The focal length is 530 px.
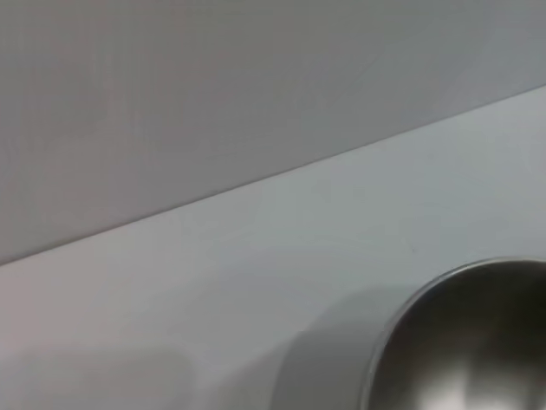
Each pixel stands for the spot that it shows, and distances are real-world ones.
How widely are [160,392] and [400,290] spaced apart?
0.160m

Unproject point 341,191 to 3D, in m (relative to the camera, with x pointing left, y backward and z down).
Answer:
(-0.051, -0.388, -0.010)

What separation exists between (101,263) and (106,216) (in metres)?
0.028

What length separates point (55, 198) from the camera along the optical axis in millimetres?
275

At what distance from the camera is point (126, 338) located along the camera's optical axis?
28.6 centimetres

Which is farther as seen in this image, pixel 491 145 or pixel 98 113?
pixel 491 145

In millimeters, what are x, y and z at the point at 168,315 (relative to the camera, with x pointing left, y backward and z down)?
(59, -299, 62)

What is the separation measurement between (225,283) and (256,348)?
0.045 metres

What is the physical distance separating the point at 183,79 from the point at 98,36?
0.182 feet

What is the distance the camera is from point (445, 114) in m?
0.457

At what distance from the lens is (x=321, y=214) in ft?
1.214

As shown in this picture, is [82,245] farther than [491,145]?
No

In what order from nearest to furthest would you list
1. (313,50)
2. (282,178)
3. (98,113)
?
(98,113), (313,50), (282,178)

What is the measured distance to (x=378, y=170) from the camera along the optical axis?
40.9 centimetres

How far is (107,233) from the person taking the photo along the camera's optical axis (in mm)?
325

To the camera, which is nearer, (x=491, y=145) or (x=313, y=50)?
(x=313, y=50)

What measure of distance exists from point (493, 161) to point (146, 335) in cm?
31.1

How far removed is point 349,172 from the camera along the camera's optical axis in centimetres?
40.2

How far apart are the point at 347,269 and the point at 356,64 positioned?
13.1 centimetres

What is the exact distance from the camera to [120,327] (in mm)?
289

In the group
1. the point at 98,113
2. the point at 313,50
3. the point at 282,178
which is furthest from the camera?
the point at 282,178

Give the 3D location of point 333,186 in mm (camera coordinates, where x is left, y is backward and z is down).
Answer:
(-44, -389, -13)

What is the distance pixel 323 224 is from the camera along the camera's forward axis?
36.4 centimetres
